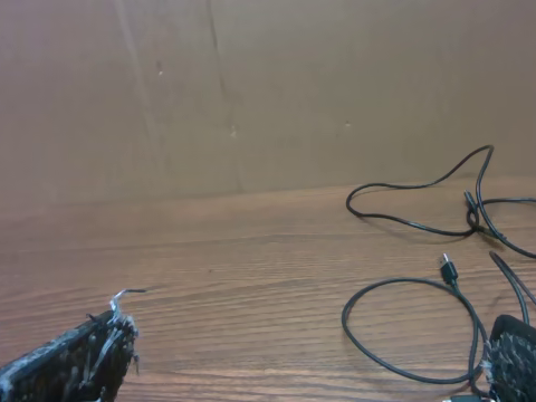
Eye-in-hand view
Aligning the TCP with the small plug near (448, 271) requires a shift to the right.
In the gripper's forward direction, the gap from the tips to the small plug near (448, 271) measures 24.1cm.
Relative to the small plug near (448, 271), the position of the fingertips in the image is lower.
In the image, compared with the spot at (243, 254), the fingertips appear lower.
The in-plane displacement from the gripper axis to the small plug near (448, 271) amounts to 13.7cm to the right and 15.4cm down.
